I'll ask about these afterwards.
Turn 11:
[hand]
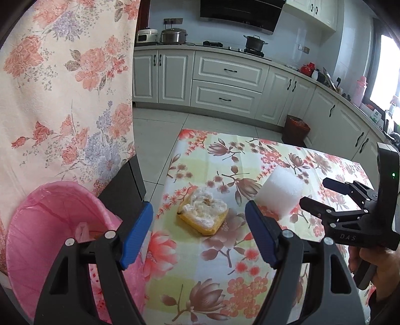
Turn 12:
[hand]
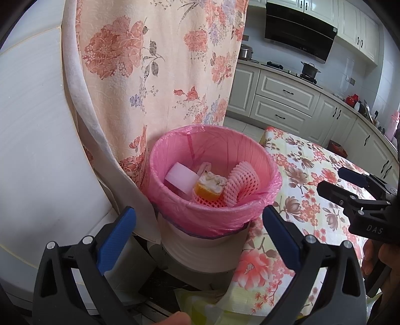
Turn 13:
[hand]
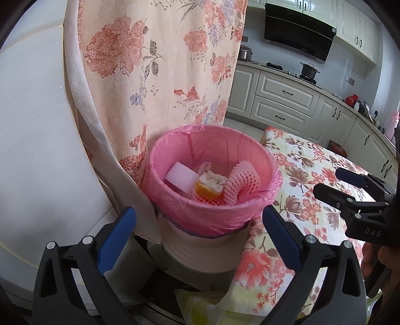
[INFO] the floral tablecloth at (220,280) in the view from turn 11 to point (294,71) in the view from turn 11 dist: 170.7 cm.
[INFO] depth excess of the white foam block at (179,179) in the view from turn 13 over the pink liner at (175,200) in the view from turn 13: 14.5 cm.
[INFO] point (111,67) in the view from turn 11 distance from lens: 32.2 cm.
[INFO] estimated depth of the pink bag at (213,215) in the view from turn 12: 19.9 cm.
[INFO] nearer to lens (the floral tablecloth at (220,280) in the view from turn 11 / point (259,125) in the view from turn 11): The floral tablecloth at (220,280) in the view from turn 11.
